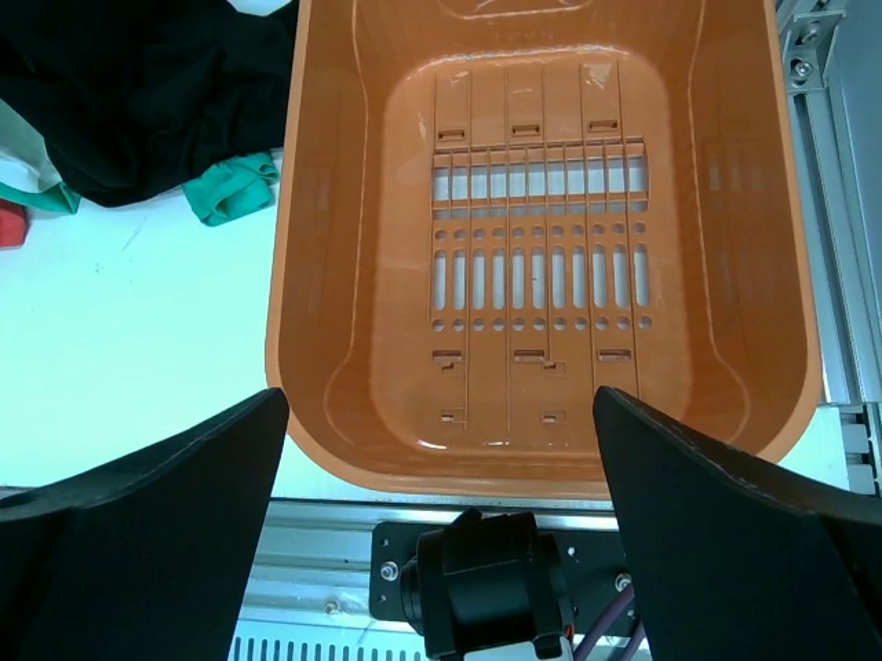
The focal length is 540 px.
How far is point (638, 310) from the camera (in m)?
0.41
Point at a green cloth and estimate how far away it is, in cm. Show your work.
Pixel: (230, 189)
Endpoints: (223, 161), (243, 215)
Span in pixels = sqrt((243 - 223)^2 + (215 - 161)^2) = 58 px
Real span ≈ 5.4 cm
Distance from the camera = focal length * real span / span in pixels = 540 * 5.4 / 58 = 50.3 cm
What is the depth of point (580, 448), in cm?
39.5
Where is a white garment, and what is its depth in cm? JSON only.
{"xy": [29, 171], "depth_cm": 47.0}
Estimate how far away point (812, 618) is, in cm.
6.4
